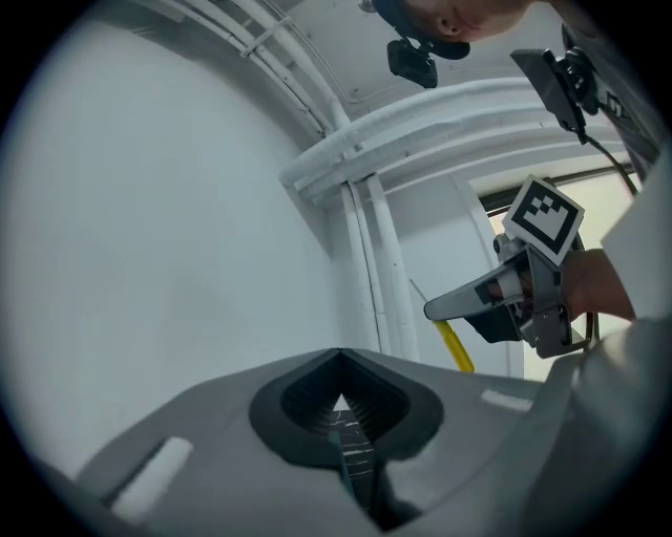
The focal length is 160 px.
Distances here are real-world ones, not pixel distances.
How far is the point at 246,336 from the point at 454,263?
1.076 metres

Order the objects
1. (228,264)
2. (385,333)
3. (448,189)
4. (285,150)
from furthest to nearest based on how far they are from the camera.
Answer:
(285,150)
(448,189)
(385,333)
(228,264)

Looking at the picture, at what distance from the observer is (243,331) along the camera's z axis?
0.503 m

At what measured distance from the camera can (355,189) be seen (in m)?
0.962

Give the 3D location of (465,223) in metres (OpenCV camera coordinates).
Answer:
(0.761, -0.274, 0.780)

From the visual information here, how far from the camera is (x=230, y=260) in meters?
0.528

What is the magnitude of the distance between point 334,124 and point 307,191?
752 mm

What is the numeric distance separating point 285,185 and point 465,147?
1250 mm

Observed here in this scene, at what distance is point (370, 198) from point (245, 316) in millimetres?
954

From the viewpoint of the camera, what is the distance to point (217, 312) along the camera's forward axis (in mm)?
444

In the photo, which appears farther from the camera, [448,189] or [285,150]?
[285,150]

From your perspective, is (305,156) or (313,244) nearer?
(305,156)

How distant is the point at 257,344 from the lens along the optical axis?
1.762 ft

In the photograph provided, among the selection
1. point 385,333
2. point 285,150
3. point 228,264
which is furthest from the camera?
point 285,150

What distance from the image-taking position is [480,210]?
2.436ft

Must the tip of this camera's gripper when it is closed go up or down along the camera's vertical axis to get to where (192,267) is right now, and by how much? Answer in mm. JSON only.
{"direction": "up", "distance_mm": 58}

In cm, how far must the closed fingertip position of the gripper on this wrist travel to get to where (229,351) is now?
54.9

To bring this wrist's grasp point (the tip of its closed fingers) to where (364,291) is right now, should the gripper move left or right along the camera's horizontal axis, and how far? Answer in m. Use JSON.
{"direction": "right", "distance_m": 0.129}

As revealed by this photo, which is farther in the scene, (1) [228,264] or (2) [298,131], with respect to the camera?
(2) [298,131]

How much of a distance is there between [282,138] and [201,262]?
116.7cm

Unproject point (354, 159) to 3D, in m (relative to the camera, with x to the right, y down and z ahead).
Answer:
(0.094, -0.662, 0.839)

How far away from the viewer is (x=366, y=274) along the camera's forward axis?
829mm

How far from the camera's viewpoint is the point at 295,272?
0.831 metres

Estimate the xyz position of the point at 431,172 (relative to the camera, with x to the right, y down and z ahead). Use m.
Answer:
(0.642, -0.677, 0.907)

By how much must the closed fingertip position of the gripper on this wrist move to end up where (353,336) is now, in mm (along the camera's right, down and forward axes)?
(89, 393, 894)

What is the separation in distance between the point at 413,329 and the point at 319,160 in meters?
1.026

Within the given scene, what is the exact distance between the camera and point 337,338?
1.009 meters
